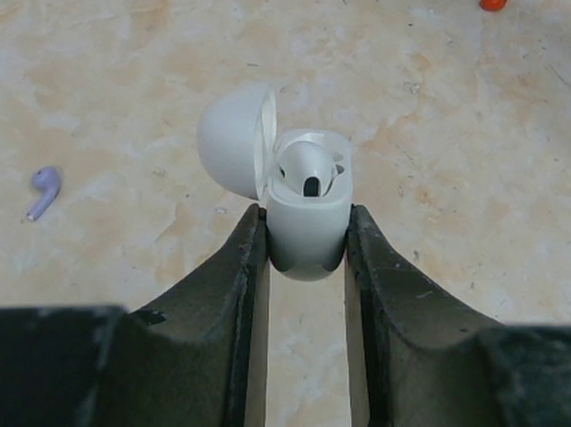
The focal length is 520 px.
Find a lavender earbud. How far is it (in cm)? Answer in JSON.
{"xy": [44, 189], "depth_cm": 30.8}
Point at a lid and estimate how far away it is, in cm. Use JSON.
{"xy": [232, 141], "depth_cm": 11.9}
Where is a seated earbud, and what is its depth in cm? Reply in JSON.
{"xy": [306, 176], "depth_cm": 11.7}
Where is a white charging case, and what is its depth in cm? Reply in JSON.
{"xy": [309, 221], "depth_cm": 11.5}
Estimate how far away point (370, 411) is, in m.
0.089
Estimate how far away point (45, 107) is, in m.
0.342
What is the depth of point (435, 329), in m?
0.069
